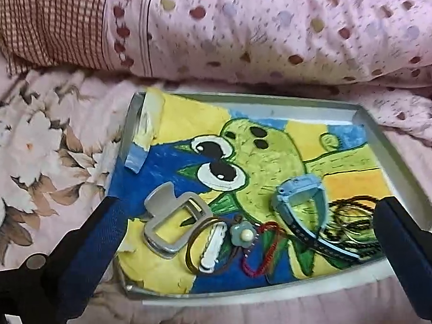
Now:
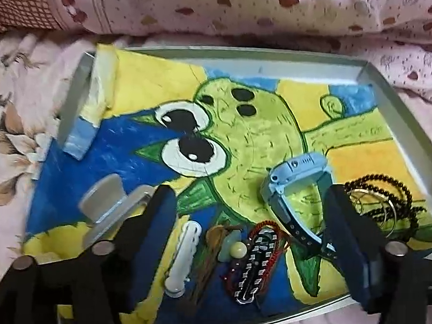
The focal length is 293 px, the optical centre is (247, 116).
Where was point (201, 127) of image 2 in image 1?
[226, 155]
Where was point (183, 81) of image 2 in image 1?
[212, 120]
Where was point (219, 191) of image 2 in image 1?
[240, 201]
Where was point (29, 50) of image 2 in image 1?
[79, 84]
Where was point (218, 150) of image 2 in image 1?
[239, 173]
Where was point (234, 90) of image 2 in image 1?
[251, 128]
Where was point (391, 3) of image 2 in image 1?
[377, 58]
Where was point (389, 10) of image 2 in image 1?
[376, 64]
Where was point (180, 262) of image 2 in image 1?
[211, 249]
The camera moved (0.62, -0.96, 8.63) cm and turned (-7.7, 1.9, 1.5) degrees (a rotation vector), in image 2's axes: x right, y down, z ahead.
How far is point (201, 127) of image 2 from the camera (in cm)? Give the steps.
In image 1: (226, 155)
Lens distortion: small
Without the rotation = (226, 155) rotated by (7.7, -1.9, -1.5) degrees = (217, 116)
Parallax in x = 217 − 201 = 16 px
Pixels from centre = 217 − 247 = -30 px
Depth = (focal length × move right − pixels from centre × move ahead) ÷ parallax = (293 × 0.62 − (-30) × 8.63) ÷ 16 = (181.66 − (-258.9)) ÷ 16 = 440.56 ÷ 16 = 27.5 cm
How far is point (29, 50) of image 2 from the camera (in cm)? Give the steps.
In image 1: (79, 84)
Lens distortion: too large to triangulate
Depth ≈ 28.6 cm
